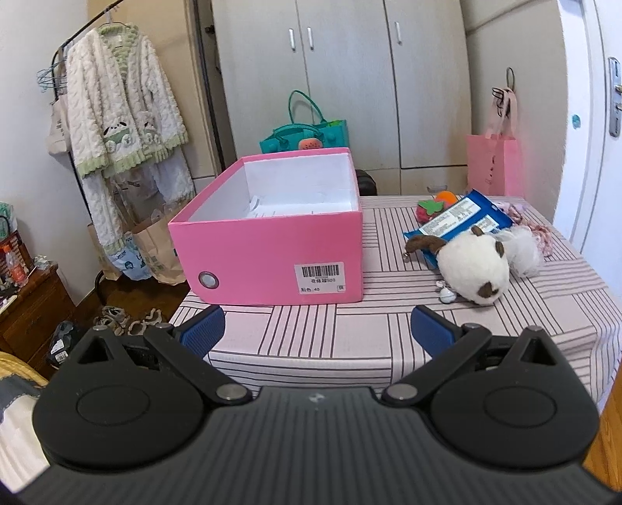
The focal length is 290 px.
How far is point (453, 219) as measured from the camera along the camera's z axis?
35.6cm

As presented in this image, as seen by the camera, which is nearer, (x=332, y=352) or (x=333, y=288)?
(x=332, y=352)

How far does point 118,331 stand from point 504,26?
6.765 ft

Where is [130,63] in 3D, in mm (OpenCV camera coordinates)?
(-764, -732, 853)

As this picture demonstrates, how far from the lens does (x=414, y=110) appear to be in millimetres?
1071

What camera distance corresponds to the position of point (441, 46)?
36.16 inches

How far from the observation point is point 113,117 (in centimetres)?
82.5

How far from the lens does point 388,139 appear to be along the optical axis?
1140mm

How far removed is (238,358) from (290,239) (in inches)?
5.13

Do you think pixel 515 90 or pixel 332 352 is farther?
pixel 515 90

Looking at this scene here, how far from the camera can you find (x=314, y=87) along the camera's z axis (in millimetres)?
1048

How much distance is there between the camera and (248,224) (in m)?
0.271

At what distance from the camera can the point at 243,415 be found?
0.051 m

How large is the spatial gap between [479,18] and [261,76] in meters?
0.948

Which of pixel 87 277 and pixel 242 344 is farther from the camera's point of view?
pixel 87 277

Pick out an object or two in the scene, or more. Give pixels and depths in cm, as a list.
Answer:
- fleece robe (124, 105): 87.1 cm
- striped table (350, 334): 27.7 cm
- strawberry toy (430, 208): 43.5 cm
- blue packet (463, 220): 34.9 cm
- open pink box (272, 253): 28.5 cm

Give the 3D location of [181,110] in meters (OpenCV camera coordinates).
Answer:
(-0.637, -0.622, 1.189)

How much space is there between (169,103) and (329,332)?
123.2 cm
